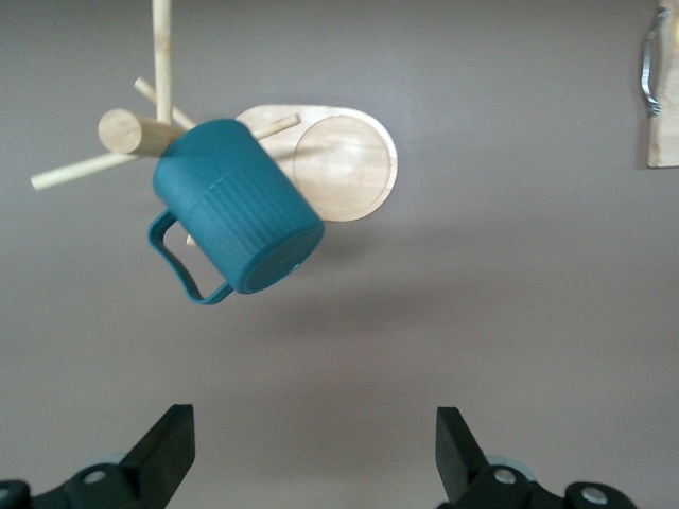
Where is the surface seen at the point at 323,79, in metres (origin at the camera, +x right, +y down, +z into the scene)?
(-0.024, -0.215, 0.490)

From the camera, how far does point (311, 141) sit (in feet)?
1.64

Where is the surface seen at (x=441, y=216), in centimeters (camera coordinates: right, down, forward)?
(12.5, -5.3, 51.8)

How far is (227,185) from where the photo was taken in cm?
26.1

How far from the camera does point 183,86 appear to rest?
496 millimetres

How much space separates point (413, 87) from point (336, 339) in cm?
33.3

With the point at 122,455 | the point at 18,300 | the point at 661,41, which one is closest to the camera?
the point at 661,41

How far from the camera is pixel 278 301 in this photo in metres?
0.55

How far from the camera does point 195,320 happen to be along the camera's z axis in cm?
55.4

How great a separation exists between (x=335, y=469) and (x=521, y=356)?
1.009 feet

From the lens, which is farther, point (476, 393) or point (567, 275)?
point (476, 393)

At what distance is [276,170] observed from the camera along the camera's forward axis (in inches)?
11.29

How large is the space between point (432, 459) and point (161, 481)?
0.54m

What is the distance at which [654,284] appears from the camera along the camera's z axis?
20.78 inches

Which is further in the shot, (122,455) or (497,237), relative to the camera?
(122,455)

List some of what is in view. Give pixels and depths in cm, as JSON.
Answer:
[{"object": "bamboo rack", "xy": [340, 159], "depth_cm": 50.3}, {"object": "wooden cutting board", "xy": [662, 106], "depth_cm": 47.5}, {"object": "dark teal ribbed cup", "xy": [233, 207], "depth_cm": 25.8}]

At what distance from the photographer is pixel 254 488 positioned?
0.60 metres

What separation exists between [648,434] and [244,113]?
0.69 m
